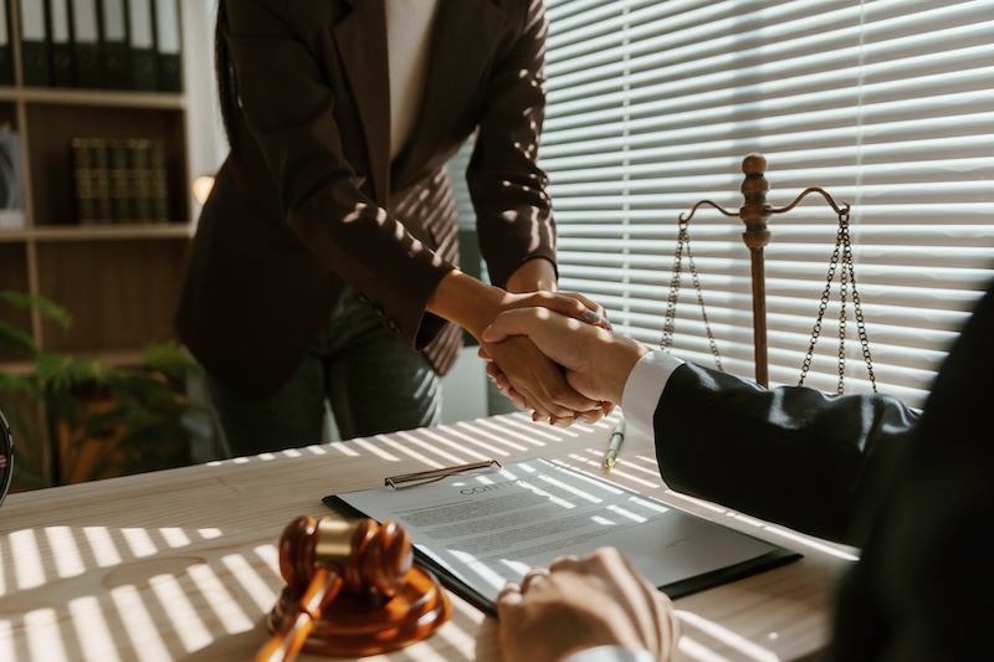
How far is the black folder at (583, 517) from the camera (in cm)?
66.1
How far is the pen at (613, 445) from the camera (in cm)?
103.1
